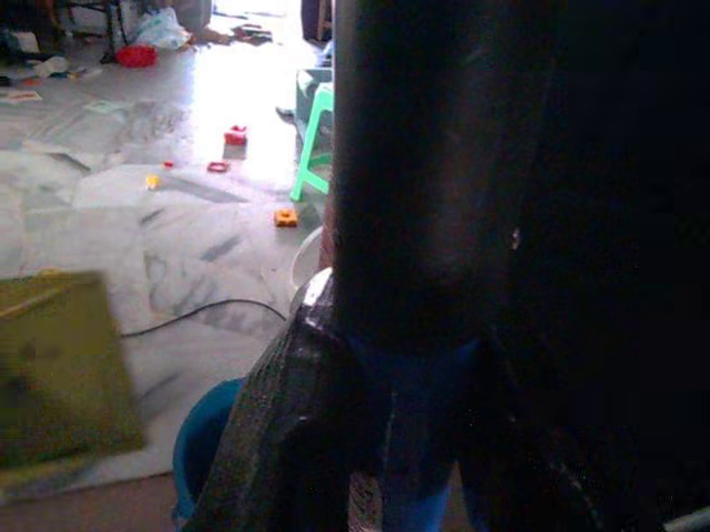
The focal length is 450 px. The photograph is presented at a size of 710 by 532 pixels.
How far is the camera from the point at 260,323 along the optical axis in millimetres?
1127

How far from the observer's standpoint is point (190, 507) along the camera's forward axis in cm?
56.3

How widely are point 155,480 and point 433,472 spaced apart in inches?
36.17

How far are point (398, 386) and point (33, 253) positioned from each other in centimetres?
143.1

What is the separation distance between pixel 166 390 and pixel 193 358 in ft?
0.31

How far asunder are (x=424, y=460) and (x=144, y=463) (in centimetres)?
93.5

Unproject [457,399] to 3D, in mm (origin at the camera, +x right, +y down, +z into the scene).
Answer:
(16, 22, 72)

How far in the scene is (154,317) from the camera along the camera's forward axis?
1.09m

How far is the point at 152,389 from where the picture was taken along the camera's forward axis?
0.94 m

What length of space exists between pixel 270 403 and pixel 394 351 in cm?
1.9

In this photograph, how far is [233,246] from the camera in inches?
53.18

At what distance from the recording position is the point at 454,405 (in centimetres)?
7.2

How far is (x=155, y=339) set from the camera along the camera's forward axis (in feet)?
3.42

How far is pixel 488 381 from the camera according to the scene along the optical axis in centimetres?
6.8

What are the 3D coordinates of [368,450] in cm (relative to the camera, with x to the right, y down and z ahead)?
(0.2, 3.2, 7.6)

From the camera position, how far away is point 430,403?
70mm

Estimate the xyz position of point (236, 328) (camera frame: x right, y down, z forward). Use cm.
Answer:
(-28.8, 16.2, 110.3)
